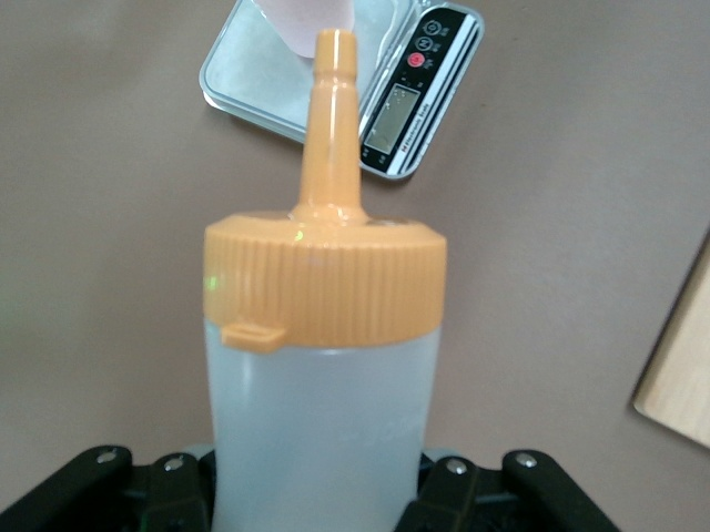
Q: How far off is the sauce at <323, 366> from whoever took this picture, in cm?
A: 7.4 cm, roughly.
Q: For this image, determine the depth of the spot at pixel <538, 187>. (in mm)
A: The depth is 318 mm.
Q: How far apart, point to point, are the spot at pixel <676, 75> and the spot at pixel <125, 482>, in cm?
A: I'd say 40.1 cm.
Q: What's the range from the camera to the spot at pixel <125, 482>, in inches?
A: 4.0 in.
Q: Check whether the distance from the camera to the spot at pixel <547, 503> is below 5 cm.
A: no
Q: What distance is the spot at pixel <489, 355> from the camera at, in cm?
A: Approximately 30.8 cm.
